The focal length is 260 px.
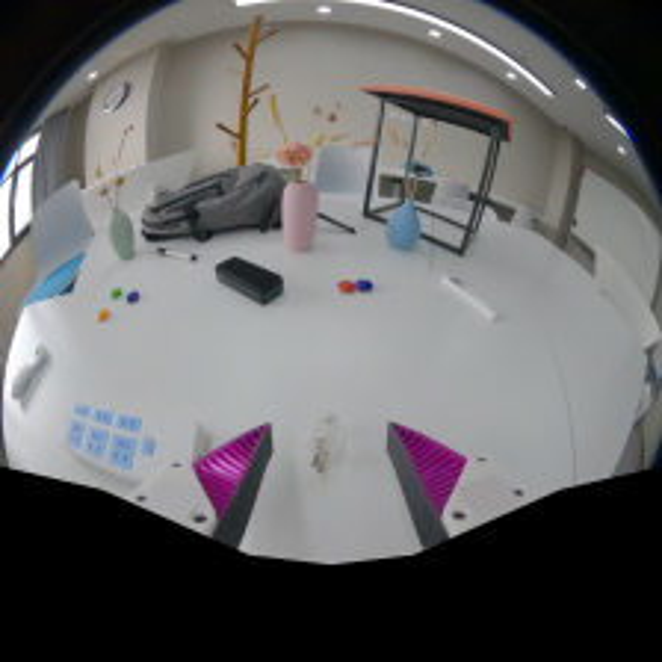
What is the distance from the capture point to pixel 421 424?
0.272m

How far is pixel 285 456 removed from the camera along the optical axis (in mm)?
234

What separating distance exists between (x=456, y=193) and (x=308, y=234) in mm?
2171

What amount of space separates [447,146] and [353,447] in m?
3.097

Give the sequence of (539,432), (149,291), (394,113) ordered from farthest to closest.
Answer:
1. (394,113)
2. (149,291)
3. (539,432)

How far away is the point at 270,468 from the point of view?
22.2 cm

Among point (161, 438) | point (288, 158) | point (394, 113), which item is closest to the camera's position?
point (161, 438)

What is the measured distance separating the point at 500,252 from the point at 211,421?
39.05 inches

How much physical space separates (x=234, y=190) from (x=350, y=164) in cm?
114.8

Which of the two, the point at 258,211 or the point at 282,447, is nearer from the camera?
the point at 282,447

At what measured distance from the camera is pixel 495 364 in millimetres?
351

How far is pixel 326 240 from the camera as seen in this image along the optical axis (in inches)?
24.62

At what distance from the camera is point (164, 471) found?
8.2 cm

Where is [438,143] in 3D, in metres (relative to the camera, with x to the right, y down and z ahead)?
(1.167, -2.030, 2.063)

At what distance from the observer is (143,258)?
51.9 centimetres

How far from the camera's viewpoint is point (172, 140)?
1.656 meters

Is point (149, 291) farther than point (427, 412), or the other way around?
point (149, 291)

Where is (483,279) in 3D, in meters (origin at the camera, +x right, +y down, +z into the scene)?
(0.390, -0.131, 0.574)

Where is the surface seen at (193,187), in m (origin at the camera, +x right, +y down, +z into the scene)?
(-0.382, -0.395, 0.560)

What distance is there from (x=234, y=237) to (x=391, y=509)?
2.161 ft

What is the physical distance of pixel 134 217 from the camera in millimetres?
796

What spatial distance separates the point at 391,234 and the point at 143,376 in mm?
602

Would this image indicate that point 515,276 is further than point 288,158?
Yes
